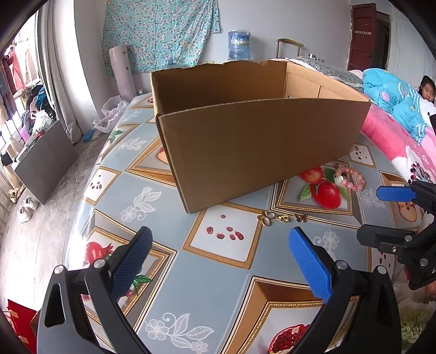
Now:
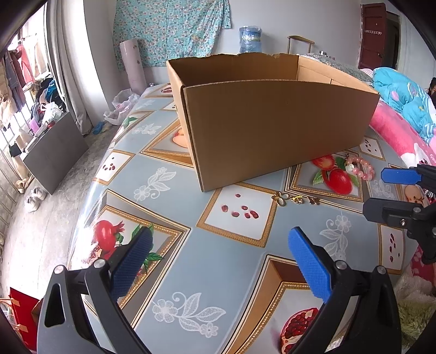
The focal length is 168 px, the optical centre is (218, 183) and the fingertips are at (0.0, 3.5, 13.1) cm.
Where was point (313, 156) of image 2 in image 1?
[301, 170]
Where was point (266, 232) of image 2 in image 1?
[251, 253]
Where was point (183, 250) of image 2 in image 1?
[170, 273]
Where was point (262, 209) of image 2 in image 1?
[247, 230]
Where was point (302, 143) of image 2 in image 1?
[288, 159]
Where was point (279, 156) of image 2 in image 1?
[265, 173]
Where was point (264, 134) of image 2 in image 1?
[248, 156]
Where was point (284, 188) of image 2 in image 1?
[270, 206]
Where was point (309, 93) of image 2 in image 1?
[295, 110]
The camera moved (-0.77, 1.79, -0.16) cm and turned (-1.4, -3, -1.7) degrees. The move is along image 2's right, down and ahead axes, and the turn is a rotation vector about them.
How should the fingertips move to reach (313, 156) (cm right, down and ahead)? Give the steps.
Same point in image 1: (301, 170)
Lens distortion: too large to triangulate
Estimated depth: about 19.7 cm
Right of the camera: about 12.8 cm
Down from the camera: about -3.6 cm
Offset = (right, down, depth) - fingertips = (12.8, -3.6, 19.7) - (0.0, 3.5, 13.1) = (12.8, -7.1, 6.6) cm
Would the fingertips close on that exact spot? no
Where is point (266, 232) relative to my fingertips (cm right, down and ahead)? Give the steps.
Same point in image 1: (251, 253)
Lens distortion: too large to triangulate
Estimated depth: about 14.7 cm
Right of the camera: about 4.5 cm
Down from the camera: about 4.5 cm
Offset = (right, down, depth) - fingertips = (4.5, 4.5, 14.7) - (0.0, 3.5, 13.1) = (4.5, 1.0, 1.6) cm
Would the fingertips close on that exact spot? maybe
